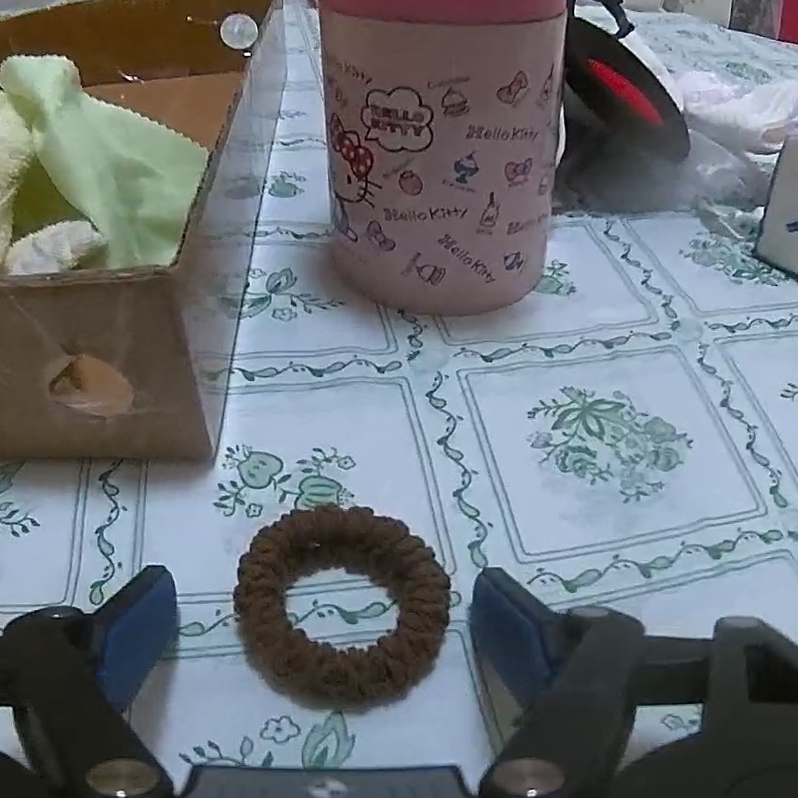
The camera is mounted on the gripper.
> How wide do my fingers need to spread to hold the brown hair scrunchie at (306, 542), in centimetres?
roughly 4.9cm
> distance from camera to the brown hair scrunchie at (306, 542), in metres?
Around 0.168m.
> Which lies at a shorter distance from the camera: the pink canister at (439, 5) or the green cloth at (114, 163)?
Going with the pink canister.
